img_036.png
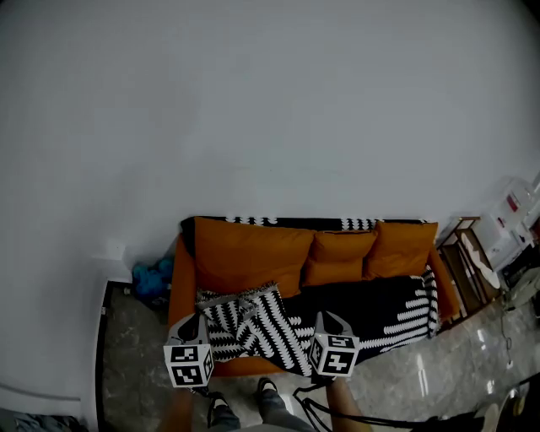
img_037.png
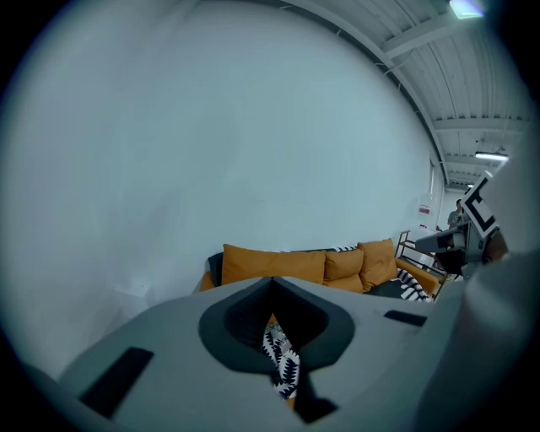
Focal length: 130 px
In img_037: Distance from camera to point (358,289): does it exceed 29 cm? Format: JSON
{"answer": true}

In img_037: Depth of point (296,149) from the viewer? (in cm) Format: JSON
{"answer_cm": 62.1}

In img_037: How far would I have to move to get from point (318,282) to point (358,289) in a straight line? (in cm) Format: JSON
{"answer_cm": 40.7}

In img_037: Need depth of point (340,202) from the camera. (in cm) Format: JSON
{"answer_cm": 77.0}

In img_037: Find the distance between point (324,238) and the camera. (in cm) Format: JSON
{"answer_cm": 78.8}

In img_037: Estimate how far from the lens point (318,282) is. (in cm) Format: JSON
{"answer_cm": 58.4}

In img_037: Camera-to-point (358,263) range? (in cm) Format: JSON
{"answer_cm": 72.2}

